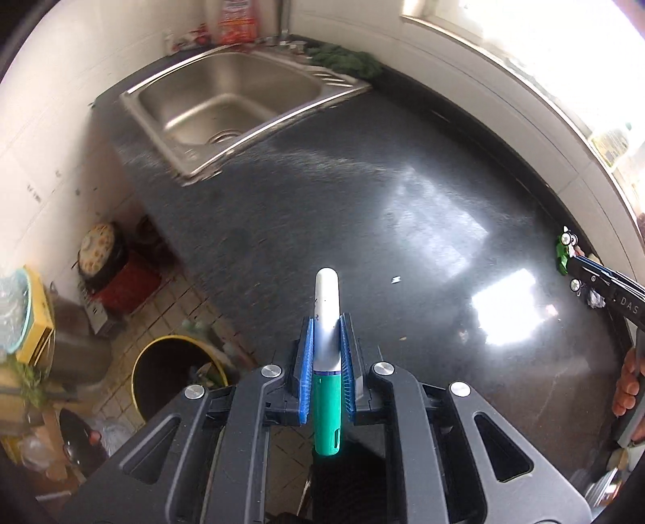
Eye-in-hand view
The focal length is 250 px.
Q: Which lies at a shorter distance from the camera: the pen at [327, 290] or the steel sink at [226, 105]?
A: the pen
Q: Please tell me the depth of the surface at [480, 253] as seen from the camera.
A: 10.9 in
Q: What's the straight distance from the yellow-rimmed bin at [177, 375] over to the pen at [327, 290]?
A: 25.5 in
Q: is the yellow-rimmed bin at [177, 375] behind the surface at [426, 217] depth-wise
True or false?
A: true
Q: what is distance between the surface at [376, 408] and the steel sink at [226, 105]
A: 30.9 in
